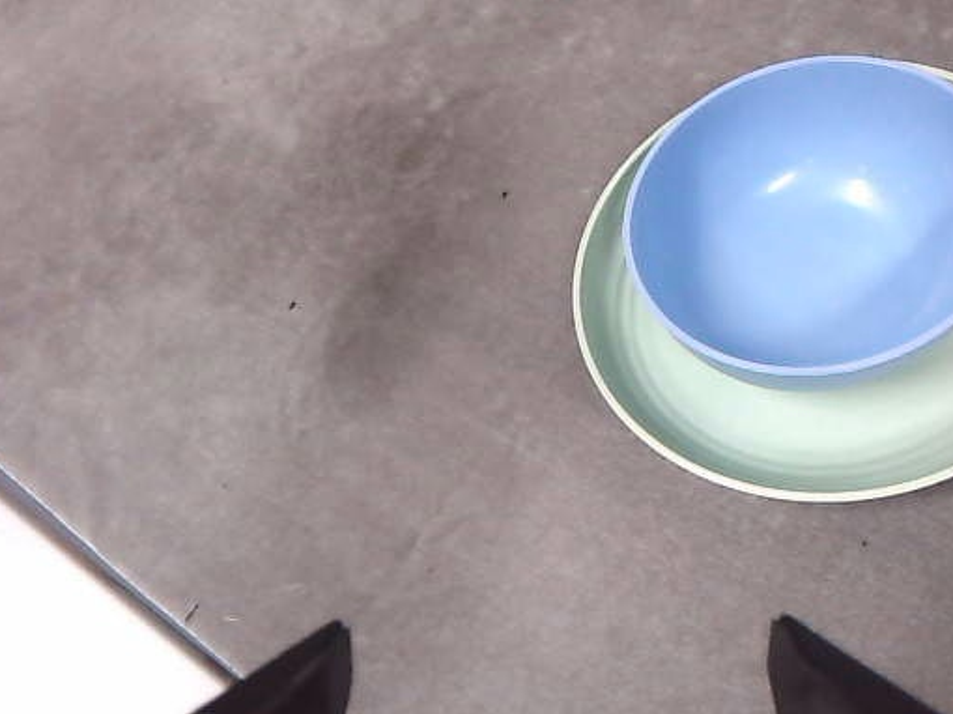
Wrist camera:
Is the separation between the green plate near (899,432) and the tool tip below 0.2 m?
Answer:
no
To point directly at the blue bowl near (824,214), which way does the arm need to shift in the wrist camera view, upward or downward?
Answer:
up
lateral delta fingertips to the blue bowl
Answer in m.
Answer:
right 0.116 m
In the direction the gripper is pointing, how far off is the blue bowl (m)?
Answer:
approximately 0.278 m
